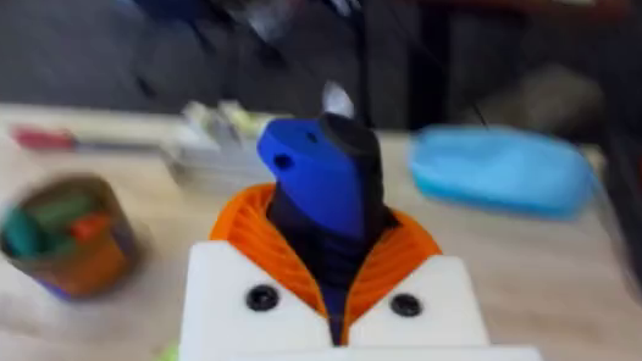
Find the difference in distance from the camera, point (42, 296) versus the screwdriver at (322, 187). I need it in m.
=> 0.41 m
What's the depth to point (347, 48) (m)?
=> 2.73 m
What depth does the camera see point (429, 11) at (m)?
=> 1.45 m
